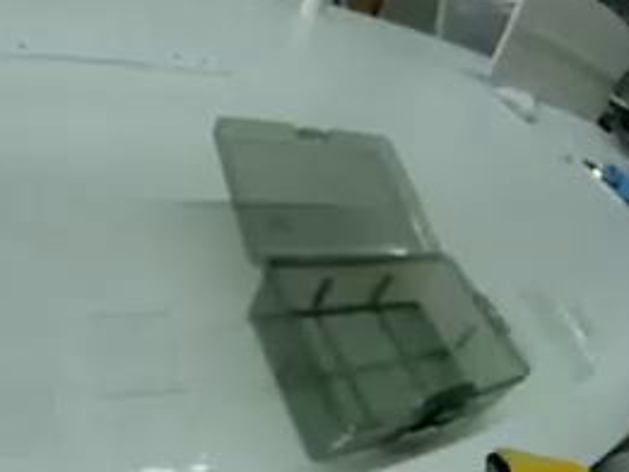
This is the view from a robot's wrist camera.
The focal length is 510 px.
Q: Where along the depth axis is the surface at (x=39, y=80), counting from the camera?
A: Around 18 inches.
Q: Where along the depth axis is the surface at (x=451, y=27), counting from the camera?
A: Around 62 inches.
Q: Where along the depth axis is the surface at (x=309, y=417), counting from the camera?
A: Around 11 inches.
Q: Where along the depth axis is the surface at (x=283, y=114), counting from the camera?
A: Around 23 inches.
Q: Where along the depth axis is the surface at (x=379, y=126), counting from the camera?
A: Around 27 inches.
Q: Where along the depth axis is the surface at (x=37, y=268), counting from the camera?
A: Around 11 inches.
